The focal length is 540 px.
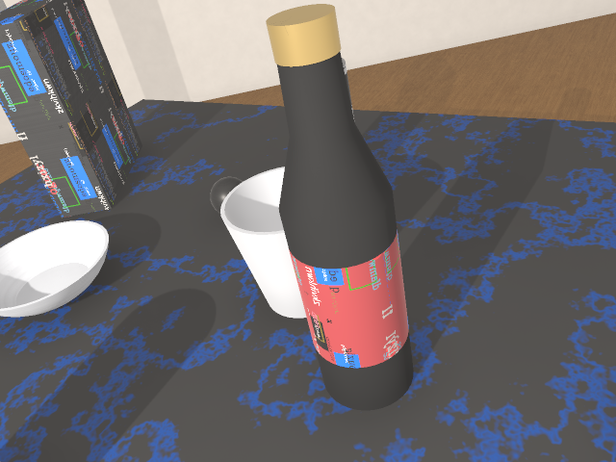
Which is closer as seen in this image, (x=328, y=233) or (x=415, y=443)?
(x=328, y=233)

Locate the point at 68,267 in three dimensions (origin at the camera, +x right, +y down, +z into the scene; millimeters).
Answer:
(-233, 35, 528)

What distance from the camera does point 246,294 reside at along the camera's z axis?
0.450 metres

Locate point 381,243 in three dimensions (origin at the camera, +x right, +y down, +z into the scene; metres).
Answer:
(0.037, 0.007, 0.272)

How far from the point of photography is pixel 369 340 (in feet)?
0.988

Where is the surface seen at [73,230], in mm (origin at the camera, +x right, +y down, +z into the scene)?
(-233, 0, 539)

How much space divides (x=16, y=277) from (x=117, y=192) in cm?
16.3

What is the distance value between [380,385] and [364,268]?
91 millimetres

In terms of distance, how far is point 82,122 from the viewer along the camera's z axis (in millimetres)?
582

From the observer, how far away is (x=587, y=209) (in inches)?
17.95

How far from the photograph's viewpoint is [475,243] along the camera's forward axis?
1.469ft

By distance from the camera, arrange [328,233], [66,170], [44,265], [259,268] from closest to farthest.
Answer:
[328,233]
[259,268]
[44,265]
[66,170]

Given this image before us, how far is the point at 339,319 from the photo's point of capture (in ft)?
0.961

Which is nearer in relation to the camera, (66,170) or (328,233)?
(328,233)

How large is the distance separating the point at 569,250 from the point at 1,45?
1.756ft

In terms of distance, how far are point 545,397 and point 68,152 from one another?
0.504m

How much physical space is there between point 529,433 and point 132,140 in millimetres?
595

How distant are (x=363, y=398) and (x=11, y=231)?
0.484 meters

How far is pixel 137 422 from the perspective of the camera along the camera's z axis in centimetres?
36.3

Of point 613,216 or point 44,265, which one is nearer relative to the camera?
point 613,216

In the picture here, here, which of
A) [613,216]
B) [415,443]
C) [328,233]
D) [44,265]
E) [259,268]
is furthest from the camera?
[44,265]

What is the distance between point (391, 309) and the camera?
29.8cm

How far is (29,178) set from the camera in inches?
28.96
